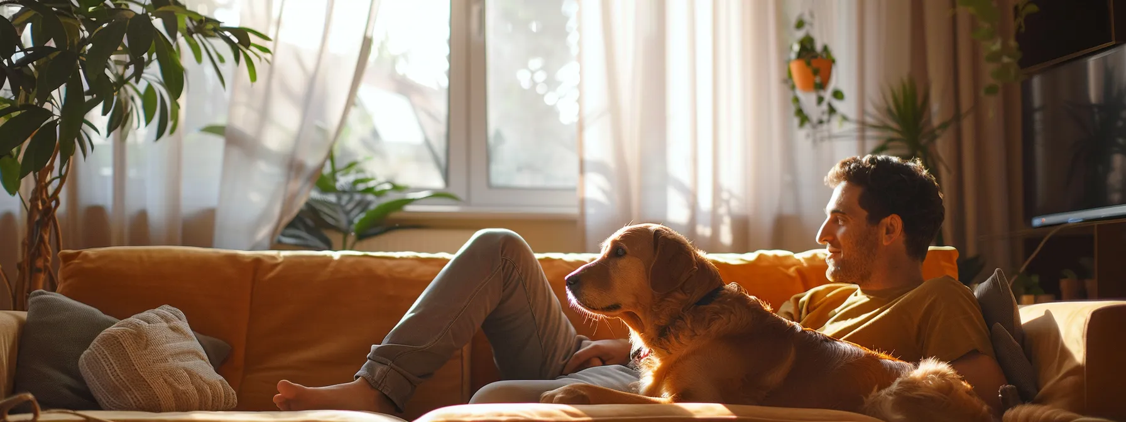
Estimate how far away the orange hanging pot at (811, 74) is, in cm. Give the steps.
Opposite edges: (789, 69), (832, 69)
Physical span ≈ 17.5 cm
Span in pixels = 832 − 789 = 43 px
Focal length ≈ 810 px
Depth = focal length × physical span ÷ span in pixels = 810 × 17.5 ÷ 43 = 329.7 cm
